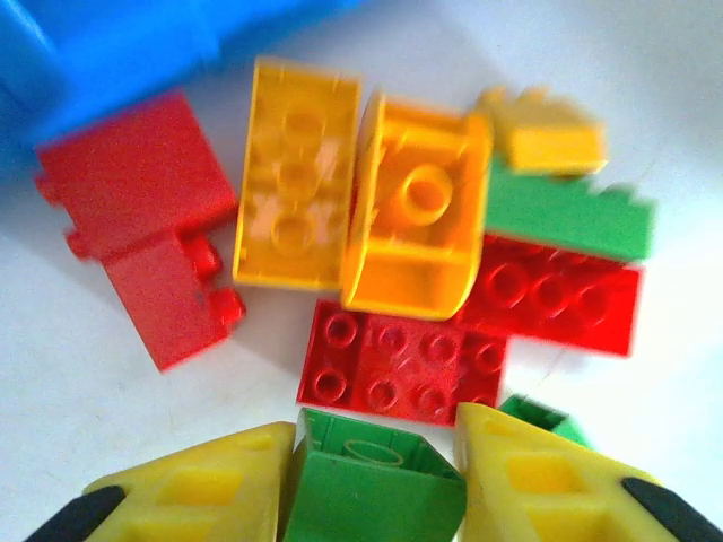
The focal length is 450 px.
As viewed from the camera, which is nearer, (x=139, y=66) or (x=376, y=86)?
(x=139, y=66)

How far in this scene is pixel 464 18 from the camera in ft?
0.543

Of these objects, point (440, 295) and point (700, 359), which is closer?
point (440, 295)

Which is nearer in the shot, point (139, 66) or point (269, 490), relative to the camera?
point (269, 490)

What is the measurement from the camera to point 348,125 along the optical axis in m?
0.132

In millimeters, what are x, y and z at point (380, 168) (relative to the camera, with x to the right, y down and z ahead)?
(5, -27, 117)

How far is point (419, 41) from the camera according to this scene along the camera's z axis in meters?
0.162

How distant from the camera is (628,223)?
0.139 metres

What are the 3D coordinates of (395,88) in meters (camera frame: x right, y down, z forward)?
(0.012, -0.065, 0.159)

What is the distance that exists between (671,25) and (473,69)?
0.307 feet

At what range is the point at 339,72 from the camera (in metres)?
0.155

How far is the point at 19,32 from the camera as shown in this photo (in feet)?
0.291

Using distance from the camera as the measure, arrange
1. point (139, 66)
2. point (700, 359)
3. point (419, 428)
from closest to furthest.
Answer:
point (139, 66) < point (419, 428) < point (700, 359)

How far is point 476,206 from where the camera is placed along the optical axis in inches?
4.63

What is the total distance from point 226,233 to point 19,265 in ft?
0.202

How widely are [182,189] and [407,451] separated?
84 millimetres

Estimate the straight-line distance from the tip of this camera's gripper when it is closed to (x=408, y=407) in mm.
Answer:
43

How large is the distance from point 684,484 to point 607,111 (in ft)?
0.501

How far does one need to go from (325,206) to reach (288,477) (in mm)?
77

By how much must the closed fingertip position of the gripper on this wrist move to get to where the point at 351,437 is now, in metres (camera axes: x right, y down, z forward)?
(-0.004, 0.002, 0.004)

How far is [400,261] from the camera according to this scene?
12.7 centimetres

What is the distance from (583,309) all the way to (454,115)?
76mm

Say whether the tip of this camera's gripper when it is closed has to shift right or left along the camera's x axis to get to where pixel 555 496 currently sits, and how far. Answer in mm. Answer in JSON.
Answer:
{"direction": "right", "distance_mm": 25}

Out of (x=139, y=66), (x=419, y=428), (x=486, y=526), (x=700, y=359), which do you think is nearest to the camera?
(x=486, y=526)

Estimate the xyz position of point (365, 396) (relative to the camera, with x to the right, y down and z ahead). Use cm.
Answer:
(0.1, 3.7, 13.1)

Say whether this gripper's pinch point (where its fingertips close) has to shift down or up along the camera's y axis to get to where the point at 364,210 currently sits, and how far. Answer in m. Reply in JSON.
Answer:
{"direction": "up", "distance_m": 0.050}

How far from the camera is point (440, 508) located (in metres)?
0.076
